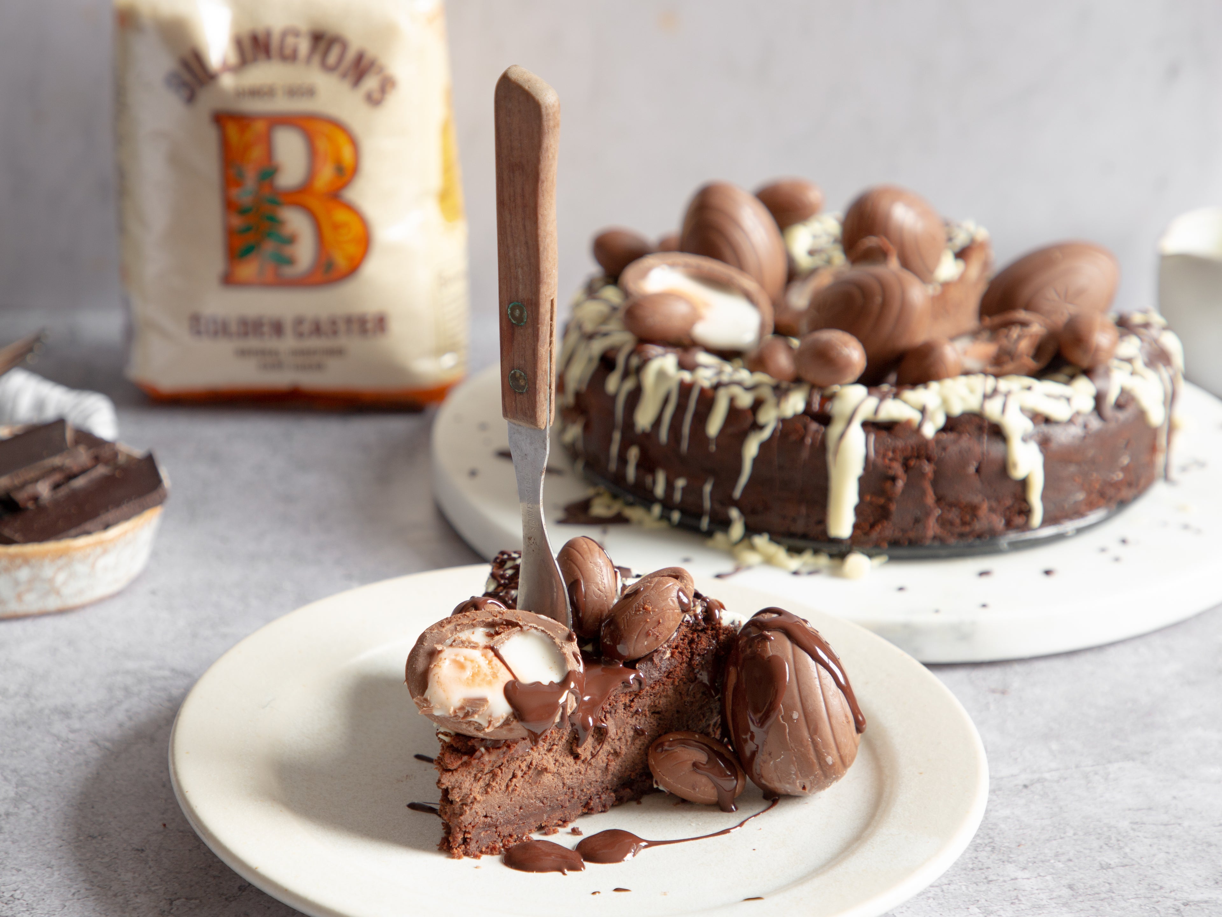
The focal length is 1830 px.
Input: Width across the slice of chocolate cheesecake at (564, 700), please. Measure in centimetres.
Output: 7.2 centimetres.
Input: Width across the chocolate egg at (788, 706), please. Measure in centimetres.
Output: 3.6 centimetres.
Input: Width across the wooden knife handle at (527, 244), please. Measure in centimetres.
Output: 1.5 centimetres.
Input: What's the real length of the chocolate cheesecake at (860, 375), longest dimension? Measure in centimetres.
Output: 22.6 centimetres.
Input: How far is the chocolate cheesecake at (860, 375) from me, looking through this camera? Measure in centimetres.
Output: 67.5 centimetres.
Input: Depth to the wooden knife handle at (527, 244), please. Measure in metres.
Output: 0.483 metres.
